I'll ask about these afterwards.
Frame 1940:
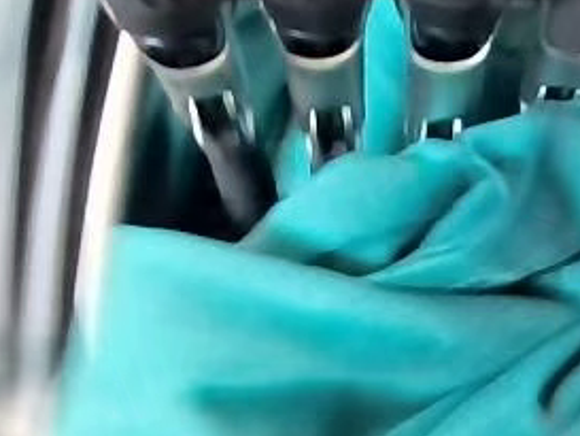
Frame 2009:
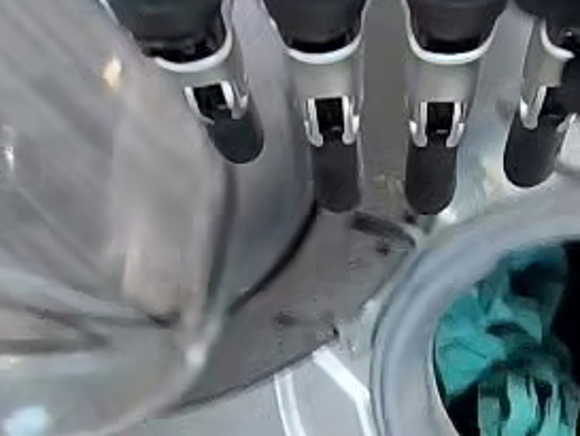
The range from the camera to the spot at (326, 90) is 14.9 cm.
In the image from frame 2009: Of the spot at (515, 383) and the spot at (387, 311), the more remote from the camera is the spot at (515, 383).
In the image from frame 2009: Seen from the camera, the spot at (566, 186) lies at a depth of 36.1 cm.
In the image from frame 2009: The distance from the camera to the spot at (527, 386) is 50.8 cm.
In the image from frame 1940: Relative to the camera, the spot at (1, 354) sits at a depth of 17.8 cm.
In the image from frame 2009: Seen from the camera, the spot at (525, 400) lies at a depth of 50.3 cm.
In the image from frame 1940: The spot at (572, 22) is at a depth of 6.0 cm.
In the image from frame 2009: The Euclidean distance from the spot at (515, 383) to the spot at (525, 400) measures 1.6 cm.
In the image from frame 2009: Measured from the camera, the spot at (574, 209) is 36.4 cm away.
